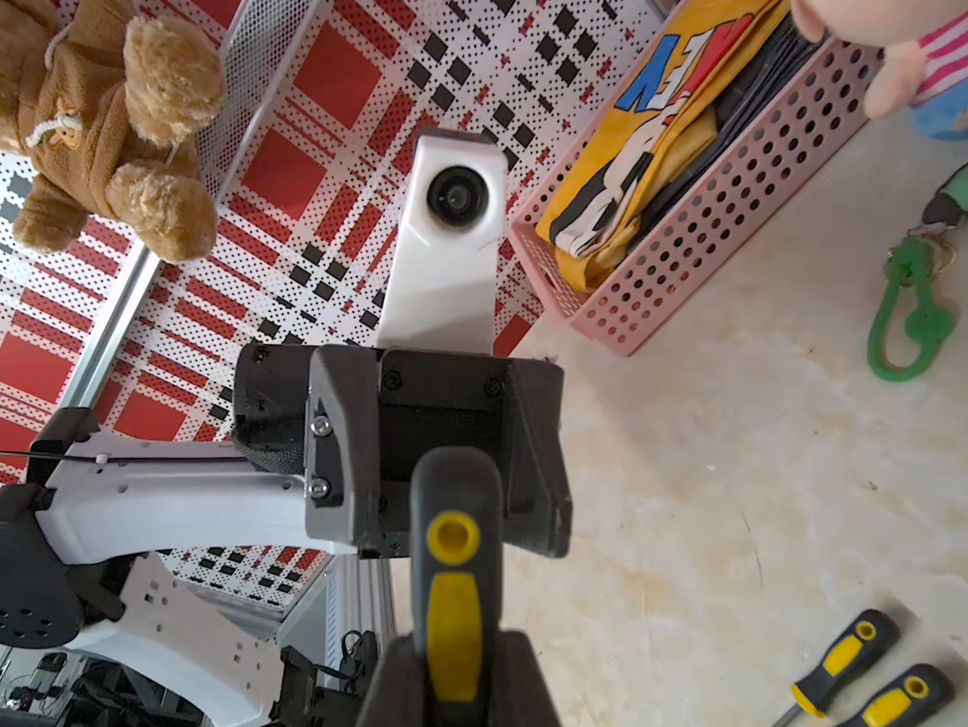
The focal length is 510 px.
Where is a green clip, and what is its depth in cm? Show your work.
Position in the image: (911, 258)
Edge pixels: (898, 381), (933, 248)
Size in pixels = √((933 - 898)² + (381 - 248)²) = 138 px
Physical size ≈ 8.3 cm
Distance from the camera = focal length × physical size / size in pixels = 510 × 8.3 / 138 = 30.7 cm
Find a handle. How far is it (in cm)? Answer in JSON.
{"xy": [896, 710], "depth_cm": 23.4}
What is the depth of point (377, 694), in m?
0.07
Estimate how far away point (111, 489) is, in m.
0.30
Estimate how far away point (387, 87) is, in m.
0.55
